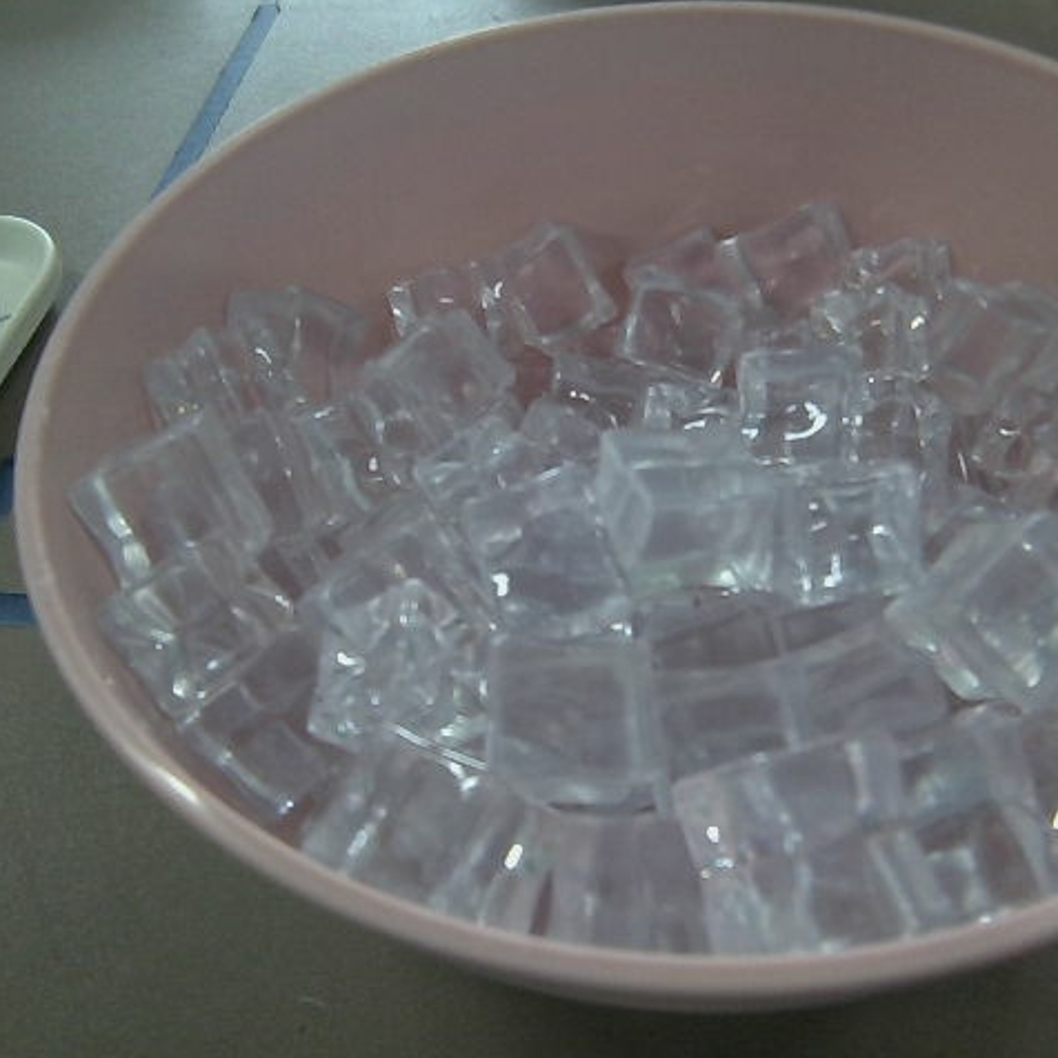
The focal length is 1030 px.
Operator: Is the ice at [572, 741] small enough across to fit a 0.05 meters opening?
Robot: Yes.
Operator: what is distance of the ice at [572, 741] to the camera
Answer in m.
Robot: 0.144 meters.
